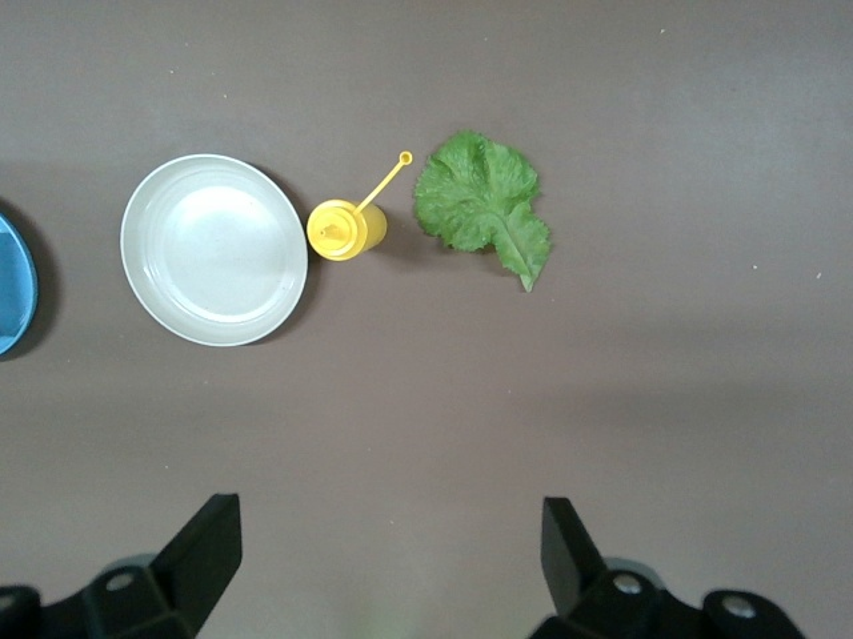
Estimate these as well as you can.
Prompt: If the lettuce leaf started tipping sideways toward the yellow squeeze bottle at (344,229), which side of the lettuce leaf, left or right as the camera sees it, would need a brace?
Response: left

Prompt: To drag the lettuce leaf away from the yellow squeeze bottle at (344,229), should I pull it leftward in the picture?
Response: no

